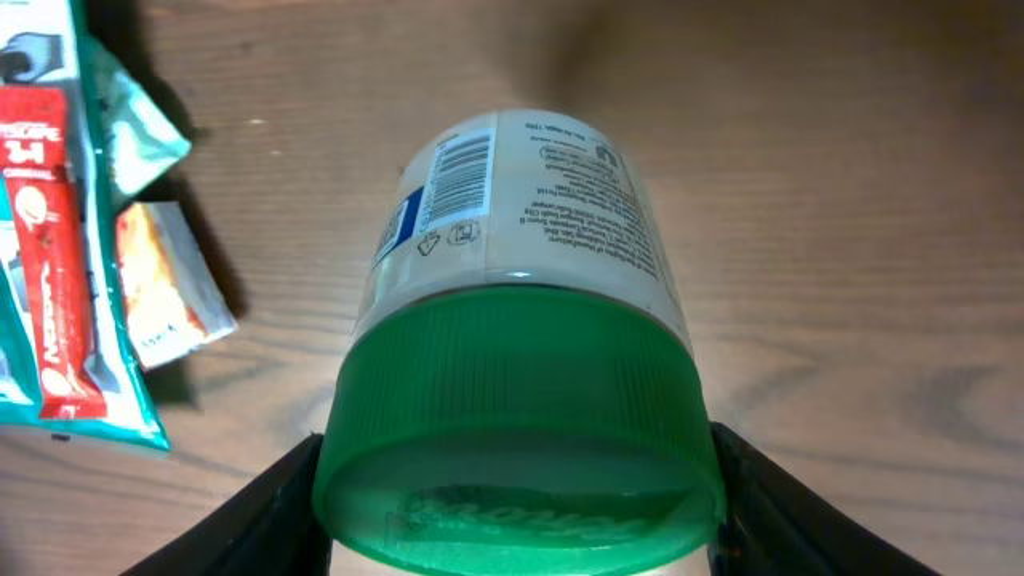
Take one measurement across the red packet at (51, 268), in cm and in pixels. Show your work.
Real size ≈ 16.7 cm
Opposite edges: (27, 87), (71, 418)
Size in pixels = sqrt((71 - 27)^2 + (418 - 87)^2) = 334 px
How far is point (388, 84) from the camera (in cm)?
24.4
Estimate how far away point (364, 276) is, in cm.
26.7
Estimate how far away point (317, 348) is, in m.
0.279
